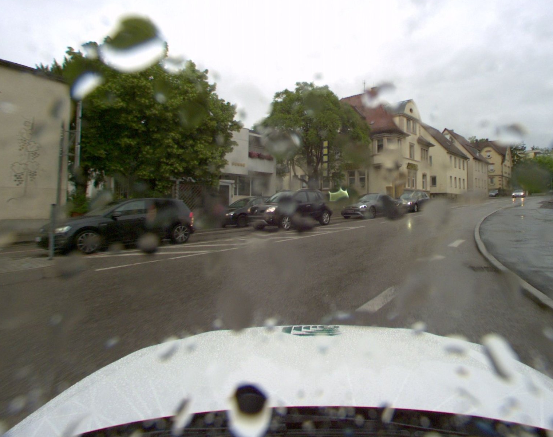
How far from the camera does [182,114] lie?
64.8ft

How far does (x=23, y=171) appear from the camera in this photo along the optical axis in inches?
591

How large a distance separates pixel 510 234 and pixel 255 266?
7.97m

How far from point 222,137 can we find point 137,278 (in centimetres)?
1609

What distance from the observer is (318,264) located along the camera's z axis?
722 cm

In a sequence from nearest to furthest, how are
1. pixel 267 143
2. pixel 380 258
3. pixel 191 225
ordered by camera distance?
pixel 380 258 < pixel 191 225 < pixel 267 143

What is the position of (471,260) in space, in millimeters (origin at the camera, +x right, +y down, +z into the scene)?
(4132, 877, 7205)

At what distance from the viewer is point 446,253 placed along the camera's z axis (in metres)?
8.16

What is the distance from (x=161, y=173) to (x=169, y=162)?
738 millimetres

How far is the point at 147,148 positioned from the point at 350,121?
20.9 m

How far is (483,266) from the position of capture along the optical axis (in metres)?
6.65

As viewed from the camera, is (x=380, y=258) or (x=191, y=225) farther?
(x=191, y=225)

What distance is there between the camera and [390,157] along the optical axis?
36703mm

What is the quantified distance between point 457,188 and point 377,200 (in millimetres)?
39365

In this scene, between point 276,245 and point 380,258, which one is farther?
point 276,245

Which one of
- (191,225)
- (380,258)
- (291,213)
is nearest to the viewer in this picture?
(380,258)

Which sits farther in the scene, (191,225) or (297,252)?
(191,225)

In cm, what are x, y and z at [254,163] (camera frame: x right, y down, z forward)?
(-181, -490, 3148)

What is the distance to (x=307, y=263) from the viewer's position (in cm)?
727

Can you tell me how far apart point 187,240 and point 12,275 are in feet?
17.4

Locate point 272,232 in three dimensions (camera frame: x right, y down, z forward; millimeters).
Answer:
(-65, 482, 12940)

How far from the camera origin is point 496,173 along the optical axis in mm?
74881

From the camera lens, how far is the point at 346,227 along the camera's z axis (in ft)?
46.7
